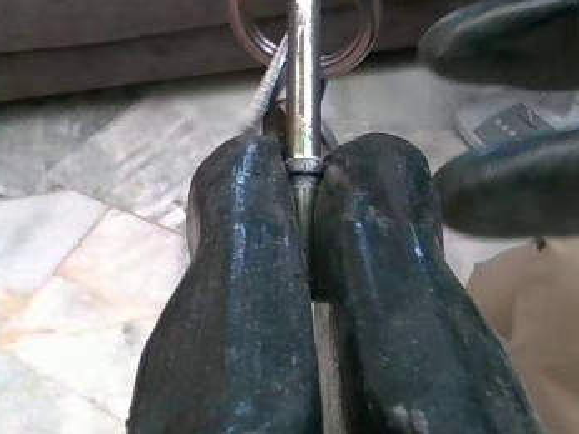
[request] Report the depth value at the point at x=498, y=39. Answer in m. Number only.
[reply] 0.179
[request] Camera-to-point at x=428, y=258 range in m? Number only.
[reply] 0.070
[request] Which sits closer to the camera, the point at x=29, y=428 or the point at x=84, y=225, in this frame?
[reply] point at x=29, y=428
